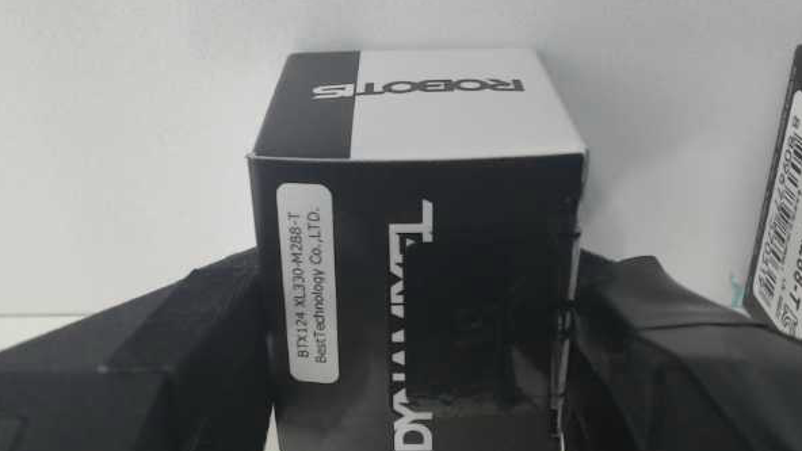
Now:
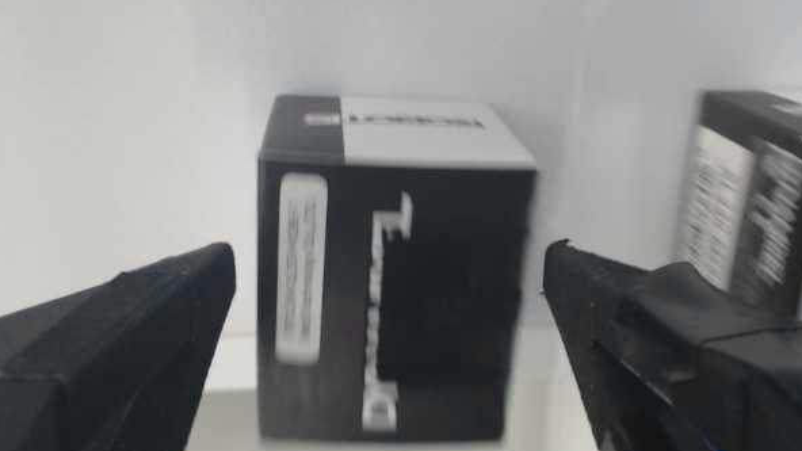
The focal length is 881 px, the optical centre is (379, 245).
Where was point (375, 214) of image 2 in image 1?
[392, 227]
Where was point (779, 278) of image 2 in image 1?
out of view
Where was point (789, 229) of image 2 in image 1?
out of view
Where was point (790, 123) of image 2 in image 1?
out of view
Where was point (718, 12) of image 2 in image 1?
out of view
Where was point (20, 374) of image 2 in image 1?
on the gripper
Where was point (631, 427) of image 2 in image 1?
on the gripper
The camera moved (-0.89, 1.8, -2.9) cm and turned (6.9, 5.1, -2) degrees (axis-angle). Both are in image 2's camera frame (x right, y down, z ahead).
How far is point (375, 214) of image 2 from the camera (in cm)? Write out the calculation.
Match in image 1: (392, 227)
Lens distortion: small
Corrected for the turn = (392, 227) rotated by (-6.9, -5.1, 2) degrees = (312, 333)
Disparity in y = 333 - 214 = 119 px
Pixels from centre = 333 - 245 = 88 px
Depth = (focal length * move down - pixels from centre * move ahead) / disparity = (881 * 1.8 - 88 * (-2.9)) / 119 = (1585.8 - (-255.2)) / 119 = 1841 / 119 = 15.5 cm
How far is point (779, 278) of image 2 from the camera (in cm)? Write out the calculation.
Match in image 1: out of view, so can't triangulate
Depth by eye ≈ 16.9 cm
